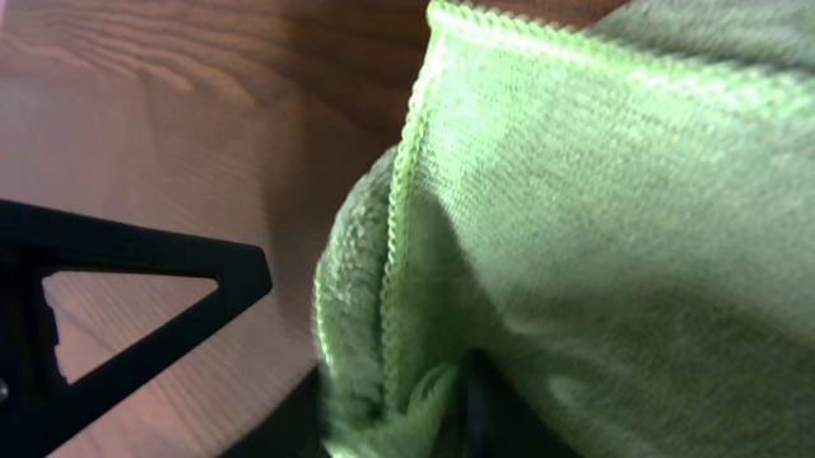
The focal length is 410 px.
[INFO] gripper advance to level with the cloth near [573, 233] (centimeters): 2
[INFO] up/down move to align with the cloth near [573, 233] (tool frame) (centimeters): up 3
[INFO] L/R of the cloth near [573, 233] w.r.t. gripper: right
